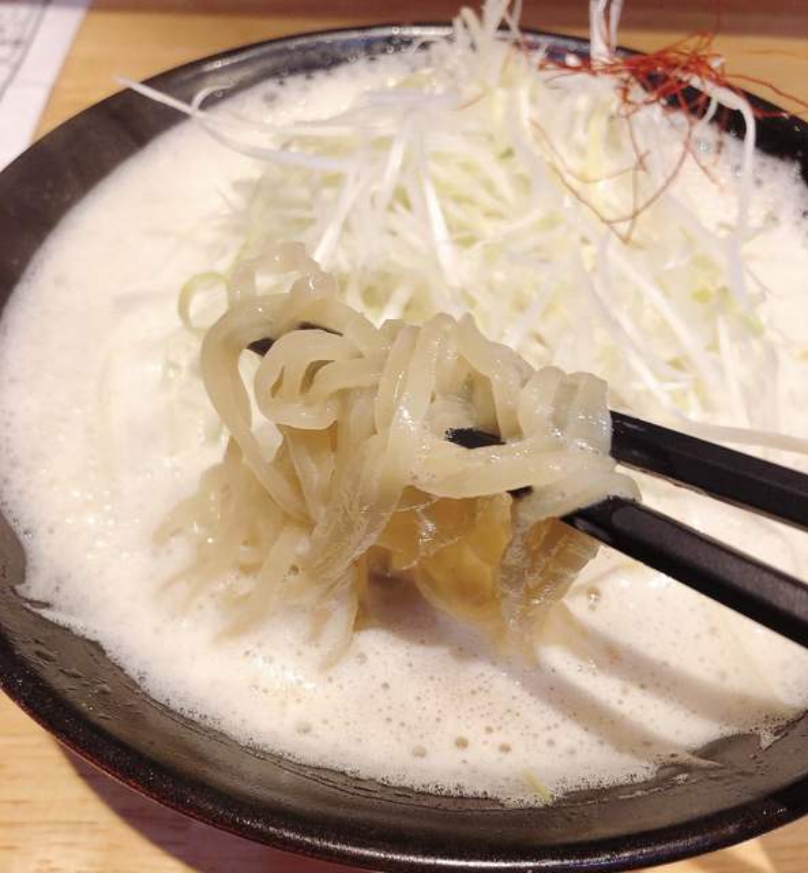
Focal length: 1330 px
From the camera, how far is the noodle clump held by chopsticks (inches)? Around 10.1 in
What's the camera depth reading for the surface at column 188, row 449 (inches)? Around 13.3 in
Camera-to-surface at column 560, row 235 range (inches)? Around 14.0 in
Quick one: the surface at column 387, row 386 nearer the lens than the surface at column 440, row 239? Yes
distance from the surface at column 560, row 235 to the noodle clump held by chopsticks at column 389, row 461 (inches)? Around 4.9 in
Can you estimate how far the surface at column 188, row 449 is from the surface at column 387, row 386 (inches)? Around 3.7 in
